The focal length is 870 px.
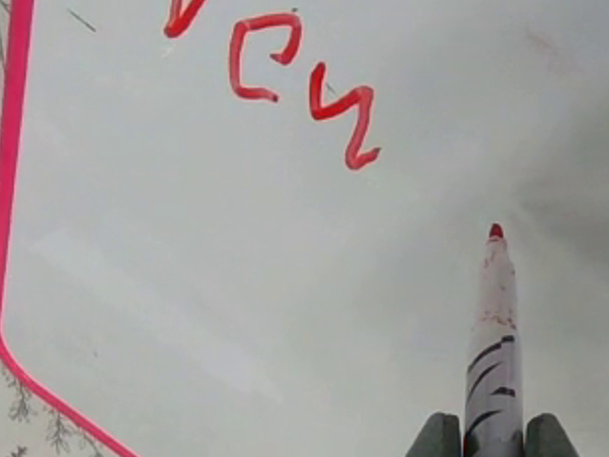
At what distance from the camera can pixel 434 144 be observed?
19.9 centimetres

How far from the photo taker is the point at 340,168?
218 millimetres

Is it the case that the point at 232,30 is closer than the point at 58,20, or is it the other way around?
the point at 232,30

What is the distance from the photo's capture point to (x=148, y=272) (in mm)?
282

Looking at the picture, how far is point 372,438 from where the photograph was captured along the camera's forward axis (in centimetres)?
27.0

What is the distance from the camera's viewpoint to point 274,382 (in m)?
0.279

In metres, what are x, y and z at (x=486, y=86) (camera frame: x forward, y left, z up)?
(0.183, -0.039, 0.030)

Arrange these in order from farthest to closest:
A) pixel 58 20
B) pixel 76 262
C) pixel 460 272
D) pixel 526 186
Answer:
pixel 76 262 → pixel 58 20 → pixel 460 272 → pixel 526 186

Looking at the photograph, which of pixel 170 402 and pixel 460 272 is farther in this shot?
pixel 170 402

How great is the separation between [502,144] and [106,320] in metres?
0.170

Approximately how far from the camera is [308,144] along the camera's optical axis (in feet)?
0.725

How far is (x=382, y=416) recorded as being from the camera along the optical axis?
0.855ft

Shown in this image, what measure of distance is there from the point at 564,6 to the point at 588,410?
10.7 centimetres

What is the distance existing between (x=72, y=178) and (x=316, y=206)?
8.6 cm

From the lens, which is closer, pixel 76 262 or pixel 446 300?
pixel 446 300

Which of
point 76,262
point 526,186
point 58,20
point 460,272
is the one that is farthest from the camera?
point 76,262

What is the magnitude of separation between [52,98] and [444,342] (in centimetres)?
12.8

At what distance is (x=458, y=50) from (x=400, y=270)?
0.211 feet

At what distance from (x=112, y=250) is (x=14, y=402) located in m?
0.150

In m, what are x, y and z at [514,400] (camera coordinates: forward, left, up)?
(0.136, -0.034, -0.028)

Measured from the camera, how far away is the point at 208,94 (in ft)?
0.766

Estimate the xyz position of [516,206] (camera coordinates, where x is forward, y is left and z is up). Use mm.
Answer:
(194, -48, 5)

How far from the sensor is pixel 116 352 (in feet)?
1.041
